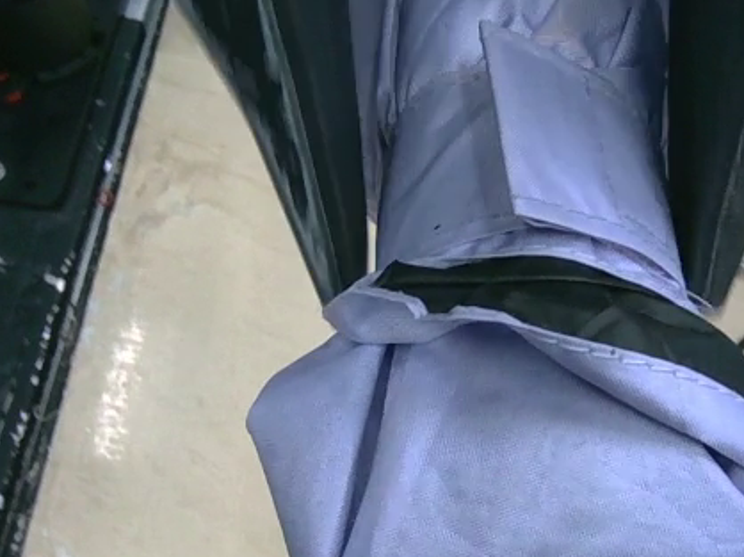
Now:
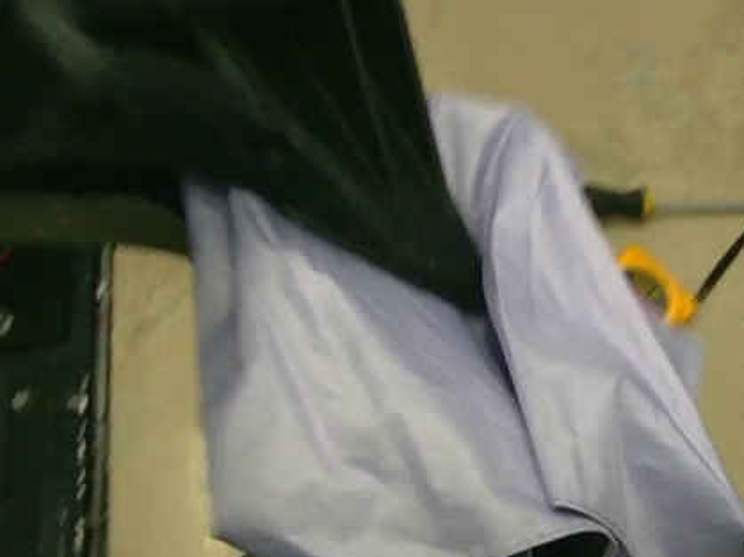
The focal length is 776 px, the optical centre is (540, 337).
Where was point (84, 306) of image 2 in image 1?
[89, 177]
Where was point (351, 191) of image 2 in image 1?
moved
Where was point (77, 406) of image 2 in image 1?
[53, 285]
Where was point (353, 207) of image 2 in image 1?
moved
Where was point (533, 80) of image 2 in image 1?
hidden
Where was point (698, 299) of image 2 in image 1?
hidden
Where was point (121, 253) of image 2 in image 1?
[143, 132]
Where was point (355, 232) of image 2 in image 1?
moved
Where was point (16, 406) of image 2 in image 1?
out of view
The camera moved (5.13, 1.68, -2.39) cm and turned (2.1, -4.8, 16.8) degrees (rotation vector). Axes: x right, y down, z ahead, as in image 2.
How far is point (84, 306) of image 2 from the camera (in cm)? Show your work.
Same point in image 1: (89, 177)
Lens distortion: small
Without the rotation = (89, 177) rotated by (-2.1, 4.8, -16.8) degrees = (152, 334)
Disparity in x = 152 − 84 = 68 px
Pixels from centre = 152 − 540 = -388 px
Depth = (focal length × move right − pixels from centre × move ahead) ÷ disparity = (776 × 5.13 − (-388) × (-2.39)) ÷ 68 = (3980.88 − 927.32) ÷ 68 = 3053.56 ÷ 68 = 44.9 cm
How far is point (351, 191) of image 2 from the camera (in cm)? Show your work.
Same point in image 1: it moved, so can't triangulate
Depth ≈ 14.6 cm
